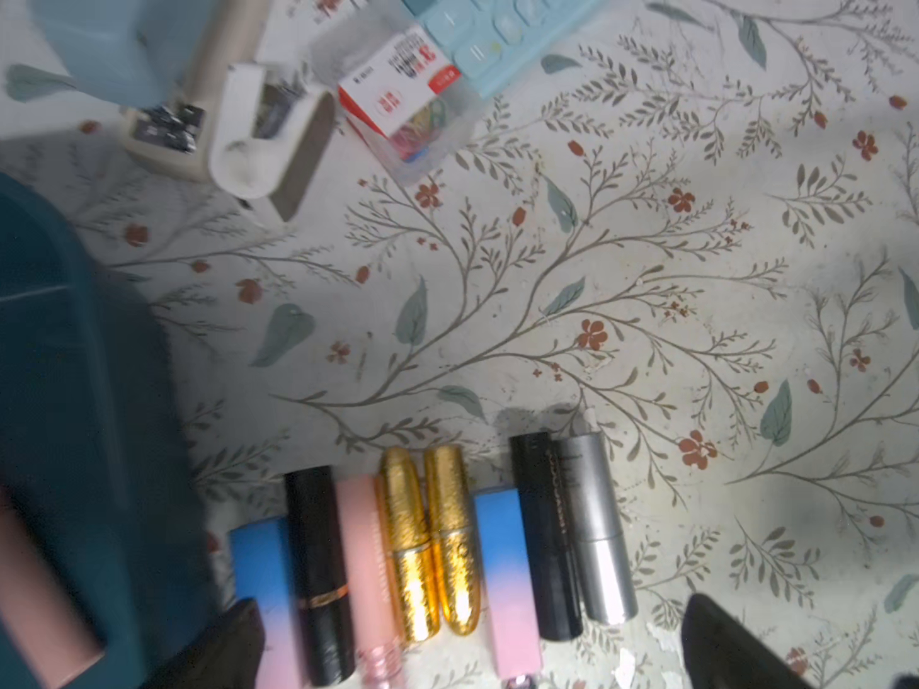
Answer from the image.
Is the pink lipstick at <2, 562> beyond where the jaws end up after a 2 cm advance along their pointing direction?
=> yes
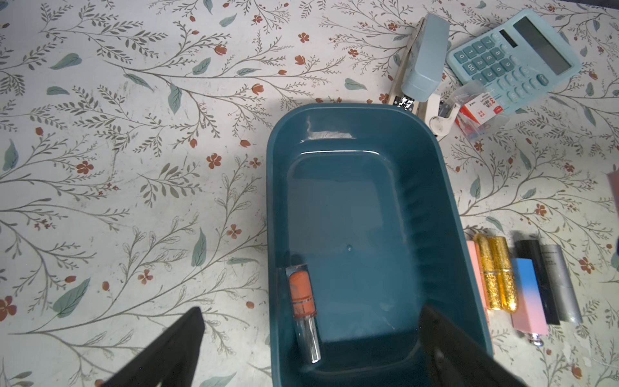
Is the blue calculator at <512, 57> beyond where the jaws end up after a 15 cm advance along their pointing direction?
=> yes
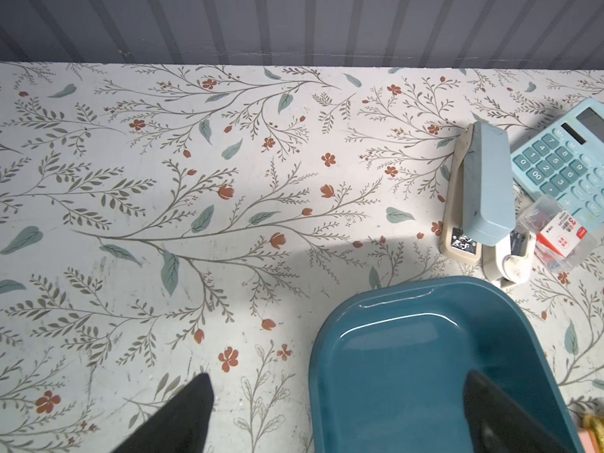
Is the teal storage box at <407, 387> beyond where the jaws end up after a 15 cm advance along their pointing direction?
=> no
